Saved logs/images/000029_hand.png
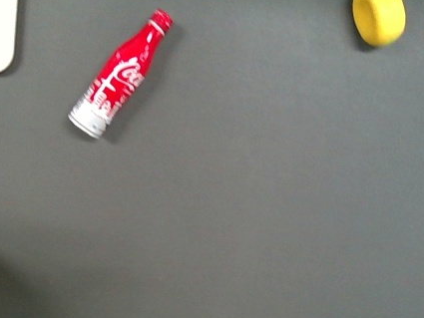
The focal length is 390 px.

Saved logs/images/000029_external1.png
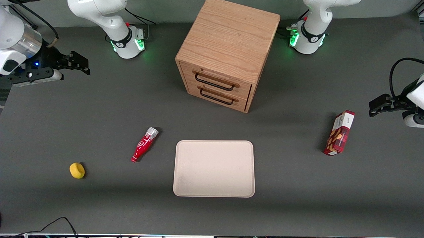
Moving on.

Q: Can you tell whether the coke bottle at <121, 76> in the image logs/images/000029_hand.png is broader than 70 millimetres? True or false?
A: False
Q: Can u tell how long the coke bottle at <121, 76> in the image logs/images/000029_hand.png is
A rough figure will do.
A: around 189 millimetres
